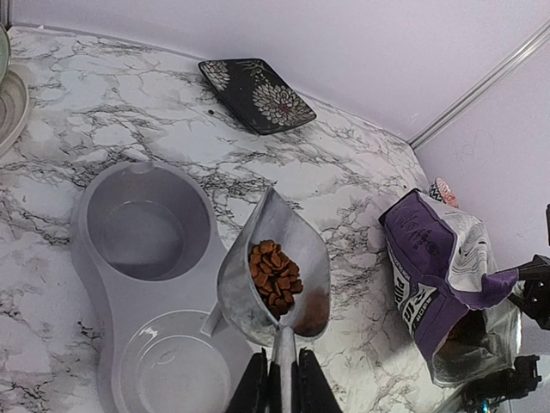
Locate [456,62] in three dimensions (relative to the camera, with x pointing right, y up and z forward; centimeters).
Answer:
(50.4, 42.8, 64.9)

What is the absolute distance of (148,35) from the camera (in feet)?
1.502

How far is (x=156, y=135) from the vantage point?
0.365 meters

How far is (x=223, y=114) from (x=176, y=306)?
33.4 centimetres

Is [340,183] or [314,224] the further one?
[340,183]

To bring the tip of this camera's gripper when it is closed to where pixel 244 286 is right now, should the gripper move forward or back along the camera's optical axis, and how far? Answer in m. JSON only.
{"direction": "forward", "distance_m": 0.022}

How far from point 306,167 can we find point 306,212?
0.099 metres

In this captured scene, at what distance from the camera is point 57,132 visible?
0.919 ft

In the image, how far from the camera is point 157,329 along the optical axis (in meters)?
0.219

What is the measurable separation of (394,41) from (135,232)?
67.9 cm

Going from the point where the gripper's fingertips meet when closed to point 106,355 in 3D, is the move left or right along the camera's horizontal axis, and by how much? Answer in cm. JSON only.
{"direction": "left", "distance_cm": 14.4}

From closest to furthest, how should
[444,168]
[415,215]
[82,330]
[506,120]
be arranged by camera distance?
[82,330]
[415,215]
[506,120]
[444,168]

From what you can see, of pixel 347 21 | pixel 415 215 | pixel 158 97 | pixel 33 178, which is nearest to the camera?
pixel 33 178

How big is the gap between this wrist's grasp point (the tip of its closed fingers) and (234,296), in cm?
3.7

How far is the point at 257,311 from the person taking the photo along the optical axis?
112mm

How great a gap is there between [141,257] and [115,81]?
0.290 metres

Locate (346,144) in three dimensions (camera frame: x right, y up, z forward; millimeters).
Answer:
(149, 152, 633)

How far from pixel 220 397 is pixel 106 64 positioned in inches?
19.63

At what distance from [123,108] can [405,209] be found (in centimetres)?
47.6

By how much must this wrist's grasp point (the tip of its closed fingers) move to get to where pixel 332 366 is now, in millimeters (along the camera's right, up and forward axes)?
(65, -143, 237)

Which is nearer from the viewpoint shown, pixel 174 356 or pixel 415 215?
pixel 174 356

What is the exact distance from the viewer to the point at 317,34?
1.789 feet

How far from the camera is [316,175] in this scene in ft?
1.674

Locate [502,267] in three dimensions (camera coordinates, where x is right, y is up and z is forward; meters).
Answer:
(0.634, -0.157, 0.654)

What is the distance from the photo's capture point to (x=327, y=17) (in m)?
0.511

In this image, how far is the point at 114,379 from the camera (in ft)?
0.552
